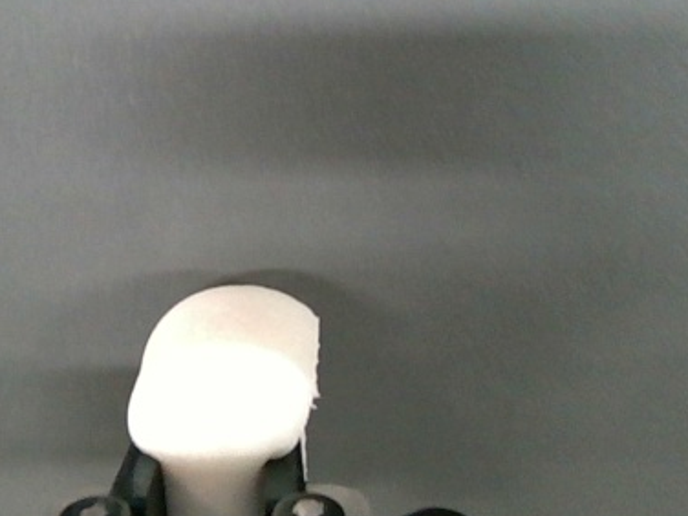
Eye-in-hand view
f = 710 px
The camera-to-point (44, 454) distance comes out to 189 millimetres.
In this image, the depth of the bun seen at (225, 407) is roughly 142 millimetres.
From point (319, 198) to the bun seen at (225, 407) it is 54 millimetres.
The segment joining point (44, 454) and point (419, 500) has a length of 105 millimetres.
